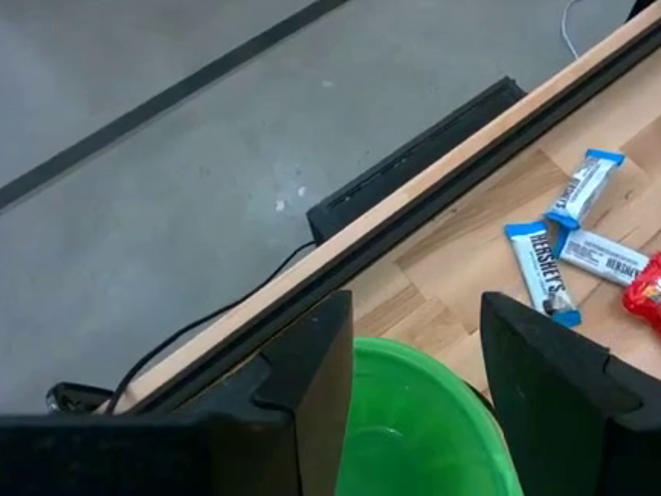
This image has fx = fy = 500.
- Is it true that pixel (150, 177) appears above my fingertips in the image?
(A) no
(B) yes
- (B) yes
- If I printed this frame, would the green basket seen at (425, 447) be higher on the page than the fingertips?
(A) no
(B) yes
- (A) no
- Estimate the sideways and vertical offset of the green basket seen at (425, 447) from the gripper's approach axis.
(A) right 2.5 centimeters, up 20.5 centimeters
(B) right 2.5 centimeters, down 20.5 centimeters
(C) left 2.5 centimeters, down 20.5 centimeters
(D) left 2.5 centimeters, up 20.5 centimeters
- (B) right 2.5 centimeters, down 20.5 centimeters
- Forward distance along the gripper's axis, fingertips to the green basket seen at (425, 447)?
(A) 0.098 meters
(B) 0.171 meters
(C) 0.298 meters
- (B) 0.171 meters
